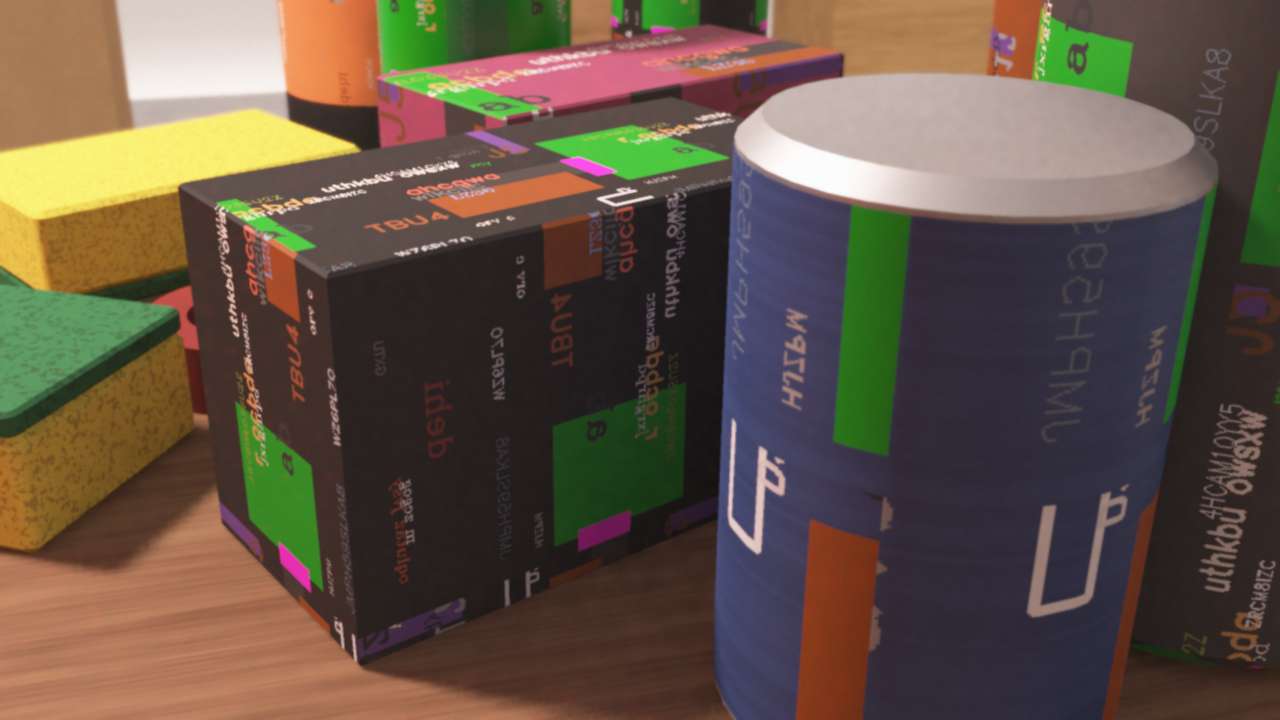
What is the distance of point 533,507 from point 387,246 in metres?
0.065

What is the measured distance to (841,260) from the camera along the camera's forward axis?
194 mm

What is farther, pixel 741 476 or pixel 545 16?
pixel 545 16

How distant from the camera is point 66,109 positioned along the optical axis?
2847 mm

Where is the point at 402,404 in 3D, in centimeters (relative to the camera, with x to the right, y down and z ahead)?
(-4.3, 0.8, 24.9)

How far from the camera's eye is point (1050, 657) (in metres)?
0.215

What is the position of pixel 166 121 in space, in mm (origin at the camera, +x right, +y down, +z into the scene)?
(-1504, -758, 4340)

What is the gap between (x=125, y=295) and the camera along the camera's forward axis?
0.432 meters

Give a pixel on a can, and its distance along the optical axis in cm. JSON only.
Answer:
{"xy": [947, 394], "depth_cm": 19.4}

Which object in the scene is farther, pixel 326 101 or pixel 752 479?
pixel 326 101

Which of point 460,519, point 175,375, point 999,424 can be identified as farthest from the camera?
point 175,375

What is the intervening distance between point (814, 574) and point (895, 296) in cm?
5.0

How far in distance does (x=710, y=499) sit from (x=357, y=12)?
0.269m

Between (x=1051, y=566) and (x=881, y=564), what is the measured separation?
2.5cm

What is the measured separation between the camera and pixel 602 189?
0.907 feet

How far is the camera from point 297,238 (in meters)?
0.247

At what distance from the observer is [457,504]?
265mm

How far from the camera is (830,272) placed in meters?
0.196
